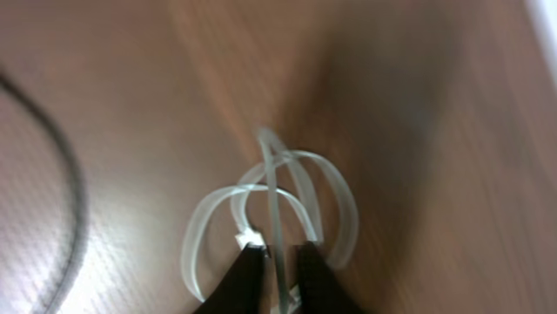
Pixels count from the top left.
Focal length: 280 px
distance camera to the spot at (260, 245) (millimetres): 220
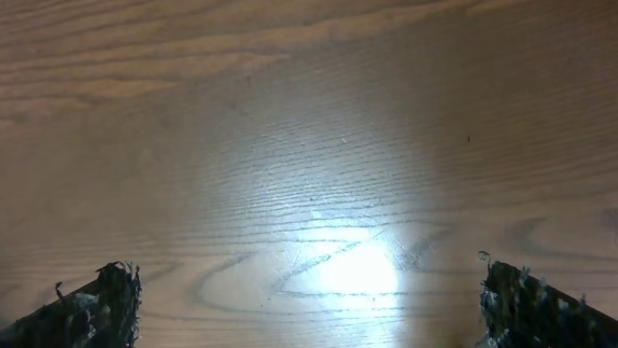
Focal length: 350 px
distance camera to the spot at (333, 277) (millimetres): 356
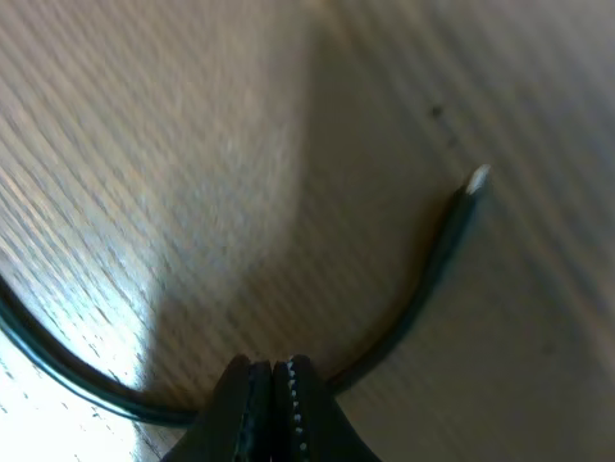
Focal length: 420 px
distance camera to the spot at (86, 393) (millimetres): 98
